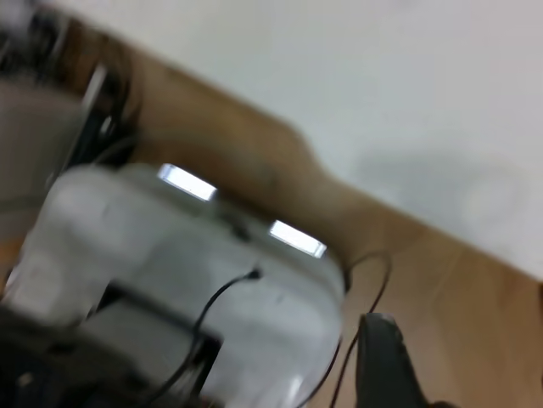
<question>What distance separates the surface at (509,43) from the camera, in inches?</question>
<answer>16.7 in</answer>
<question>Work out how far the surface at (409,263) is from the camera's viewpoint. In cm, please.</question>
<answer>133.6 cm</answer>
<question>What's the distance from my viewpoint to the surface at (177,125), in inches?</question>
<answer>53.2 in</answer>
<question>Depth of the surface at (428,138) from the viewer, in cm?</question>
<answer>44.7 cm</answer>
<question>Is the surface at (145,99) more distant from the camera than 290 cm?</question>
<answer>No</answer>
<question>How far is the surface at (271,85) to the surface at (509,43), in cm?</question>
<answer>19.8 cm</answer>
